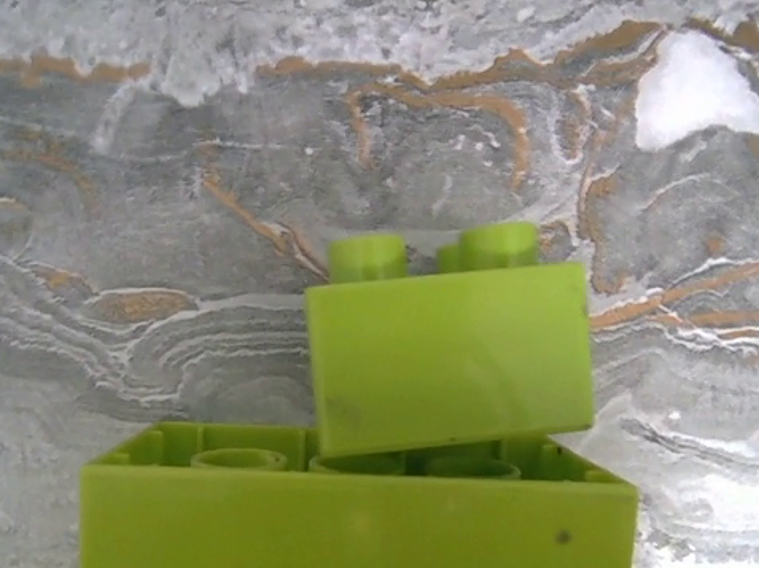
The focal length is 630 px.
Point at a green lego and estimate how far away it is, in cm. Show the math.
Pixel: (473, 352)
Edge pixels: (311, 350), (587, 326)
Size in the image = sqrt((587 - 311)^2 + (350 - 326)^2) = 277 px
Actual size ≈ 3.1 cm
Depth = focal length * actual size / size in the image = 630 * 3.1 / 277 = 7.1 cm
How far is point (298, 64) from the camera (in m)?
0.096
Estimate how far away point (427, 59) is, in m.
0.097
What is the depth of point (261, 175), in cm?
9.7
